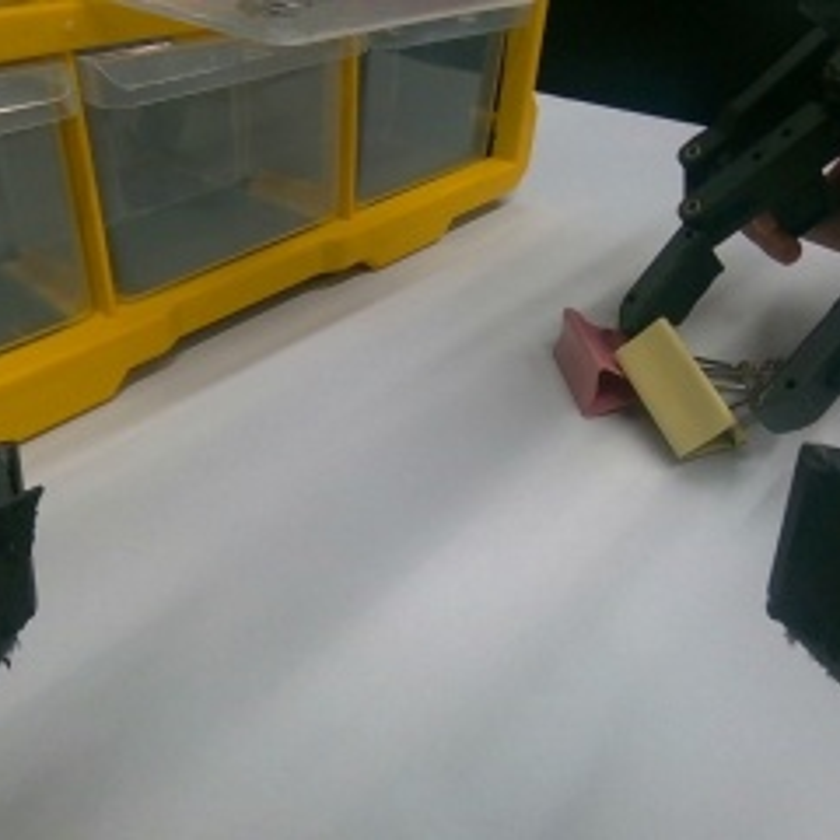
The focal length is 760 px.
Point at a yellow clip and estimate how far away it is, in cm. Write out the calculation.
Location: (701, 428)
Edge pixels: (653, 414), (705, 378)
Apparent size = sqrt((705 - 653)**2 + (414 - 378)**2) = 63 px
True size ~ 1.9 cm
Distance from the camera = focal length * true size / apparent size = 760 * 1.9 / 63 = 22.9 cm
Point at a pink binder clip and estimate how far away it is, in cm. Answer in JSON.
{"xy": [586, 341], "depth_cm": 26.3}
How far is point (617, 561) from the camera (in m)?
0.21
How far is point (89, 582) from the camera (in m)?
0.20
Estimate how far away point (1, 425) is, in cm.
23.5
